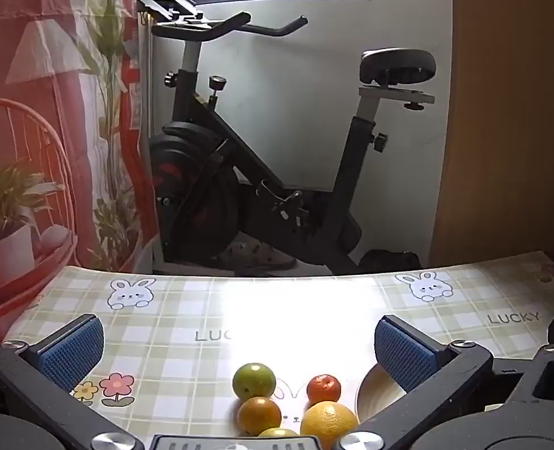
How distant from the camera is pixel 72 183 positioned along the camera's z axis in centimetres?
80.4

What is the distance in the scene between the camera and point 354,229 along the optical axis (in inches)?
49.71

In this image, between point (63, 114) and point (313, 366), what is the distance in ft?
2.230

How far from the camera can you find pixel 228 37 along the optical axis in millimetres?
1414

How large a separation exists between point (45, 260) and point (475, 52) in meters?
0.875

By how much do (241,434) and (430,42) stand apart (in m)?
1.222

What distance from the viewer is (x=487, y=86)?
2.089 ft

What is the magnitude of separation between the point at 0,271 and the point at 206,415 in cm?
48.5

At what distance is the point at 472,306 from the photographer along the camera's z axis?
0.565m

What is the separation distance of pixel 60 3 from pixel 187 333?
71.2cm

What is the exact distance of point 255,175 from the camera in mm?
1263

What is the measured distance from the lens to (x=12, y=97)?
0.624m

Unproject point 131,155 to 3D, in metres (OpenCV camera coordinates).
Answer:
(-0.437, -0.210, 1.207)

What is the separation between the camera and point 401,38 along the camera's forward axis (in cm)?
119.5

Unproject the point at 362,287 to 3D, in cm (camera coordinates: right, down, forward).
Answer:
(13.0, 9.5, 62.6)

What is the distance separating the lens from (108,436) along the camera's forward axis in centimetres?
5.9

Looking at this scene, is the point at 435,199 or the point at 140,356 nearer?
the point at 140,356

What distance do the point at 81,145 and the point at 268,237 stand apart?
2.297ft

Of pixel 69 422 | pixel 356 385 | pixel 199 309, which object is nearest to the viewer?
pixel 69 422

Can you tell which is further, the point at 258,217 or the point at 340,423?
the point at 258,217

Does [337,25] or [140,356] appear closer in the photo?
[140,356]

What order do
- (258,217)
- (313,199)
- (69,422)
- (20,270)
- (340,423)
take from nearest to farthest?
(69,422), (340,423), (20,270), (313,199), (258,217)

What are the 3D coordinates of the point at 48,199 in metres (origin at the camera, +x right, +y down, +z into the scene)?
(-0.444, -0.049, 0.736)
